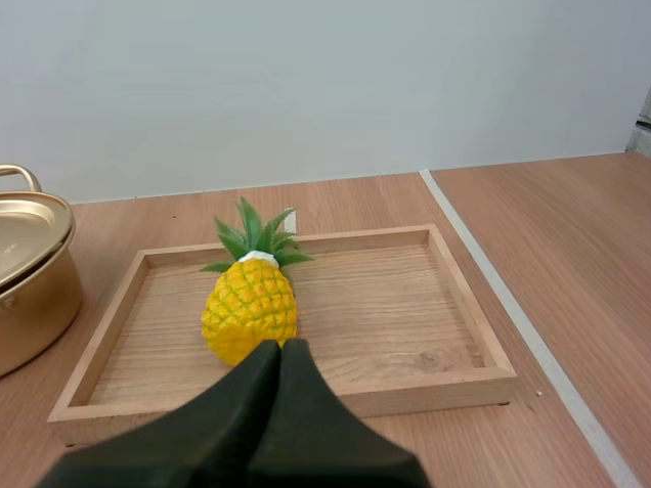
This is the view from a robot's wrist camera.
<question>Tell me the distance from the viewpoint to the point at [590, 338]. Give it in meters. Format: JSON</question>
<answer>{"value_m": 0.262}</answer>
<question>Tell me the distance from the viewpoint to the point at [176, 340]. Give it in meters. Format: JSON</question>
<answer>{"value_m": 0.276}</answer>
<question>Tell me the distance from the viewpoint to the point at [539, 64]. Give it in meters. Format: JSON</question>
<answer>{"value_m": 0.422}</answer>
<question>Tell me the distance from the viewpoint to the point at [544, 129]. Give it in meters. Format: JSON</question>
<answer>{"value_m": 0.462}</answer>
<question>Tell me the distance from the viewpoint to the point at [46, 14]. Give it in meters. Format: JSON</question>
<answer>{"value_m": 0.361}</answer>
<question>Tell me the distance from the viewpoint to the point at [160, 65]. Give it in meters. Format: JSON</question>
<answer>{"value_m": 0.393}</answer>
